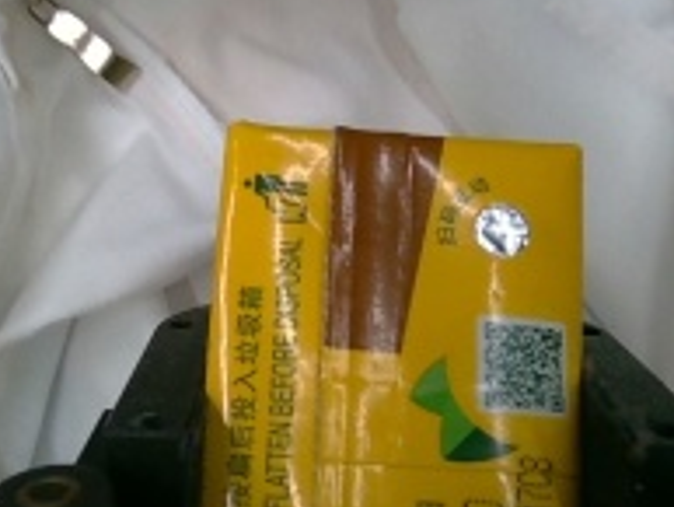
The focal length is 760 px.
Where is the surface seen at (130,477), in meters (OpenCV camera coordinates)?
(-0.019, 0.020, 0.067)

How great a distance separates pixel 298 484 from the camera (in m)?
0.074

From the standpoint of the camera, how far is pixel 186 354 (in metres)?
0.083

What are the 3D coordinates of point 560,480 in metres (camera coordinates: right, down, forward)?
(0.022, 0.023, 0.076)

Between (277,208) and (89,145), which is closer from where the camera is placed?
(277,208)

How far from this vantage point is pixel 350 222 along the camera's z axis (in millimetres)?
82

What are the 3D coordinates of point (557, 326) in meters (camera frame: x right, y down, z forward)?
(0.023, 0.008, 0.080)

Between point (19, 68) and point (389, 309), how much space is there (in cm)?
14.1

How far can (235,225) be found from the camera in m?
0.083

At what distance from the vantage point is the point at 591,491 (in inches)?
2.91

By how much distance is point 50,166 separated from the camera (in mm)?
196

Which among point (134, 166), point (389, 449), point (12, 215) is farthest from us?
point (134, 166)

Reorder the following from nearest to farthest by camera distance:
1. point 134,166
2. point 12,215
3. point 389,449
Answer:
point 389,449, point 12,215, point 134,166

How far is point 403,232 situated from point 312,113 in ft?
0.413

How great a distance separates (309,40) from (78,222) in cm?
8.4

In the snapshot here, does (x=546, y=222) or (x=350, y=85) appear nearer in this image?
(x=546, y=222)

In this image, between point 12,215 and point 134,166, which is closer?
point 12,215

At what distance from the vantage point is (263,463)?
7.5 centimetres

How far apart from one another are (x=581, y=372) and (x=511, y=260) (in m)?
0.014

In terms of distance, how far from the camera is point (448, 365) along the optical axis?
0.078 meters

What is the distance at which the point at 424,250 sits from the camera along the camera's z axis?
0.268 ft

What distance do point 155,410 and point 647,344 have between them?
168 millimetres

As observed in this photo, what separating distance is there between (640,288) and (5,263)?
0.530 ft
